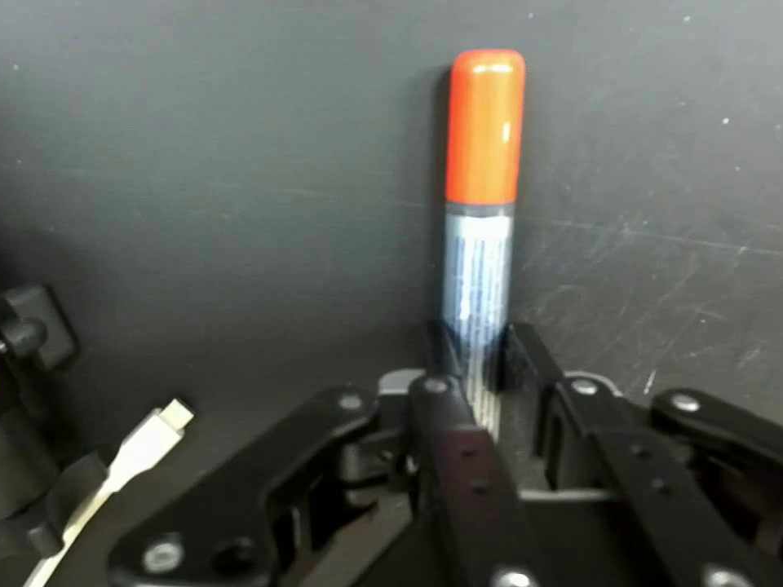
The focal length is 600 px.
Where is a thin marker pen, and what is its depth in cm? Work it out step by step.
Position in the image: (477, 269)
Edge pixels: (444, 240), (512, 244)
Span in the image = sqrt((512 - 444)^2 + (244 - 240)^2) = 68 px
Actual span ≈ 1.8 cm
Depth = focal length * actual span / span in the image = 600 * 1.8 / 68 = 15.9 cm
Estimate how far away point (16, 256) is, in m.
0.17
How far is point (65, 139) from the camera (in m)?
0.15
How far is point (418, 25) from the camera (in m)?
0.15
